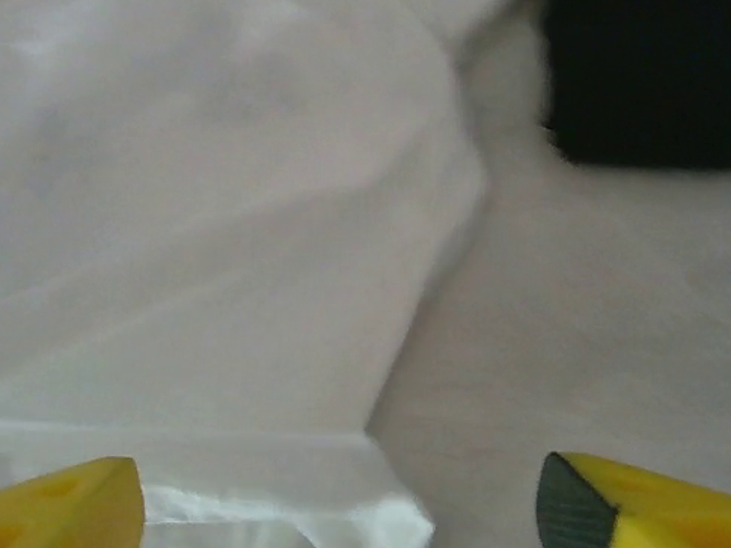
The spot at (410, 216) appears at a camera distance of 13 in.
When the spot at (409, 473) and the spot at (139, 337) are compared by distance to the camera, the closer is the spot at (409, 473).
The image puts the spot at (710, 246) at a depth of 11 in.
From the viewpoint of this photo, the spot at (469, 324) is 12 in away.
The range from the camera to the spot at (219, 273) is 14 in.
